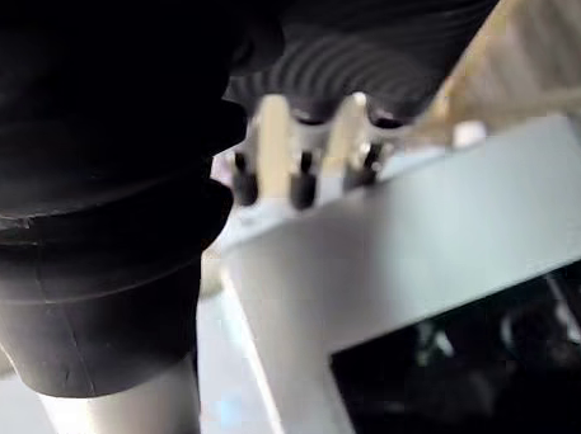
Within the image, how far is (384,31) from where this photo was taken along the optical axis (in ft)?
0.239

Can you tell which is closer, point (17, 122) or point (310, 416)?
point (17, 122)

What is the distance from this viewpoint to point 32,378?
64mm

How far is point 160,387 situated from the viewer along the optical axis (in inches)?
2.77

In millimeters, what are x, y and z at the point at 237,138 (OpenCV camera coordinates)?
(-9, -13, 65)

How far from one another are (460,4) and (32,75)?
0.068 meters

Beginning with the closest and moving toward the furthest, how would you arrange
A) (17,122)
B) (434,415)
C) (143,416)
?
(17,122), (143,416), (434,415)

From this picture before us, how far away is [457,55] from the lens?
80 mm

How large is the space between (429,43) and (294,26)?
27 millimetres

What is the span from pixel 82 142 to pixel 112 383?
0.042 m

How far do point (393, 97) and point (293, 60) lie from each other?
2.6 cm

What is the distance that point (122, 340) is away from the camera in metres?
0.063

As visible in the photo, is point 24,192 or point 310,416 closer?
point 24,192

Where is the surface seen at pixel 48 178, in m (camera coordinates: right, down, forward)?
(-0.029, -0.004, 0.048)

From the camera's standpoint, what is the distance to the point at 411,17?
0.071 meters

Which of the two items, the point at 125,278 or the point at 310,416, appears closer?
the point at 125,278

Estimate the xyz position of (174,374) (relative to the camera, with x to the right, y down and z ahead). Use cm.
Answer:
(-2.2, 3.0, 7.1)

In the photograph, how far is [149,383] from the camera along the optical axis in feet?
0.226

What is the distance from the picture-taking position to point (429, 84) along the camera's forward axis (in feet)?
0.281

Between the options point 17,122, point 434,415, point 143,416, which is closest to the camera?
point 17,122

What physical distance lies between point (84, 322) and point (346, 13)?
6.6 centimetres

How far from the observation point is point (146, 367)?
67 millimetres

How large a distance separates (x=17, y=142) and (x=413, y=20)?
2.56 inches
